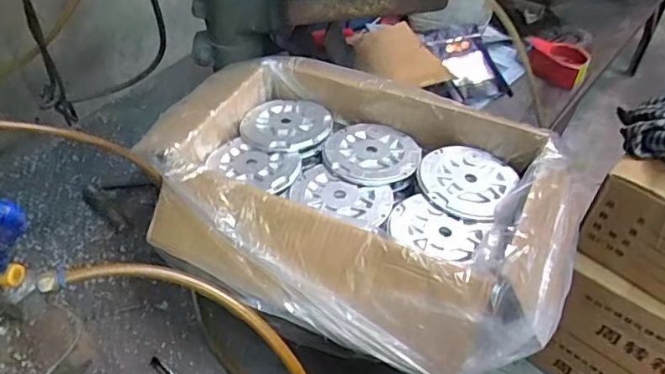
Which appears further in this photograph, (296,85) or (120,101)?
(120,101)

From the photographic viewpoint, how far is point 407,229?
662 mm

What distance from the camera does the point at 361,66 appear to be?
109.5cm

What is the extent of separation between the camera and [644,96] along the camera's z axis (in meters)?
1.997

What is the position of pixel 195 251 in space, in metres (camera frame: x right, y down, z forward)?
(-0.175, 0.083, 0.680)

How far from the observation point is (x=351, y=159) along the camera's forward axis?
755 millimetres

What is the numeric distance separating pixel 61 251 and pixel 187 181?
35.6cm

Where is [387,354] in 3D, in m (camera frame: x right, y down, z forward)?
(0.059, 0.181, 0.586)

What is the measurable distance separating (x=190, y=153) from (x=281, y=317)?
0.257 meters

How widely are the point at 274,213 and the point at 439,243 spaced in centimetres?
20.1

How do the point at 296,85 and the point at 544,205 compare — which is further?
the point at 296,85

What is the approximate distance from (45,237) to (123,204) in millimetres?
137

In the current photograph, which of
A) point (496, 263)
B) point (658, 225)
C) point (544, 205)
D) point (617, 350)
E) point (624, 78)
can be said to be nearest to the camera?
point (496, 263)

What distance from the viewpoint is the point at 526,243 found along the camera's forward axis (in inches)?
22.98

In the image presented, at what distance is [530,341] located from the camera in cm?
58.3

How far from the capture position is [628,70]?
203.6 cm

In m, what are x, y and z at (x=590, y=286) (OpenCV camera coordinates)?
(0.519, 0.200, 1.101)

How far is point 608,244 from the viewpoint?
3.438ft

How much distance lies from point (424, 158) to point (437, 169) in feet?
0.085

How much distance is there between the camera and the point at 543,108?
1.168 meters

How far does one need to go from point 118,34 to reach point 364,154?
32.63 inches

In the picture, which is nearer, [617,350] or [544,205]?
[544,205]

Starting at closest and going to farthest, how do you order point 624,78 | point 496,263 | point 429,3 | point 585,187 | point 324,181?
point 496,263, point 324,181, point 429,3, point 585,187, point 624,78
